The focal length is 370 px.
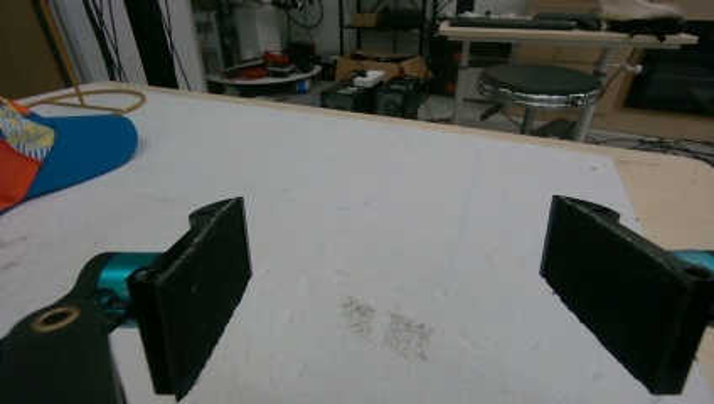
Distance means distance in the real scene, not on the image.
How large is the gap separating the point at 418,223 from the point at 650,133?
2.487 metres

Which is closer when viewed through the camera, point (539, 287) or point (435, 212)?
point (539, 287)

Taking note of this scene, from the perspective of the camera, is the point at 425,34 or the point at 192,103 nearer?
the point at 192,103

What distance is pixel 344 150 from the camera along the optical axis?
38.0 centimetres

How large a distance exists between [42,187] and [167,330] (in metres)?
0.333

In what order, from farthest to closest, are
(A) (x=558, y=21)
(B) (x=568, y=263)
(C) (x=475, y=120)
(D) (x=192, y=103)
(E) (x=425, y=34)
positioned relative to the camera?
(E) (x=425, y=34) > (C) (x=475, y=120) > (A) (x=558, y=21) > (D) (x=192, y=103) > (B) (x=568, y=263)

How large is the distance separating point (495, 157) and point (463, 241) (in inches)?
5.94

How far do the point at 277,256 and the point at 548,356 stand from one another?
0.528 ft

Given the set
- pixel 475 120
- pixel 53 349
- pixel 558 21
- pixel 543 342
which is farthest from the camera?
pixel 475 120

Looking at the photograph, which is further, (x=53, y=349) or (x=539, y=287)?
(x=539, y=287)

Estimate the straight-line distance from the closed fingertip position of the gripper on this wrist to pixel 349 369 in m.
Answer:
0.092

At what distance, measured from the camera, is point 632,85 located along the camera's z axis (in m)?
2.043

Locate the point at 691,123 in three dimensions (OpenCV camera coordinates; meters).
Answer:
(1.853, -0.431, 2.014)

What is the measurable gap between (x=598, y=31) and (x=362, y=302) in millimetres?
1482

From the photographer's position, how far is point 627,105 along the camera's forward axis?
81.22 inches

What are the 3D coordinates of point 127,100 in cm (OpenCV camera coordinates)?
(-34.3, -15.2, 54.4)

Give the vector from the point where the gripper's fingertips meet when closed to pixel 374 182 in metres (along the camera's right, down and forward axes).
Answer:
(0.007, -0.023, 0.209)

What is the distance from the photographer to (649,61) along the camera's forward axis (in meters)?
1.965

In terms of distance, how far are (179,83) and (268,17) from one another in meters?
1.779

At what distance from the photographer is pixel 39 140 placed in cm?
30.1

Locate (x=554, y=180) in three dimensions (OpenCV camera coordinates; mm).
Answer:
(176, -18, 324)

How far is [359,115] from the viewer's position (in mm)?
513

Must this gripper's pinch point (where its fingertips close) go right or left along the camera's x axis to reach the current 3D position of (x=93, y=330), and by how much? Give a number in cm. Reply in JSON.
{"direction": "left", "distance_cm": 4.8}

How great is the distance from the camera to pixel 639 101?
206.0 cm

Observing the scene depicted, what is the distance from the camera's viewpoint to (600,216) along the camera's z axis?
8.4cm

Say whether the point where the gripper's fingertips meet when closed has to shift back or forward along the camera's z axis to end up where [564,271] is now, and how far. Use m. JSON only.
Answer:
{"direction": "back", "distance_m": 0.018}

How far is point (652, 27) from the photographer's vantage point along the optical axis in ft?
3.836
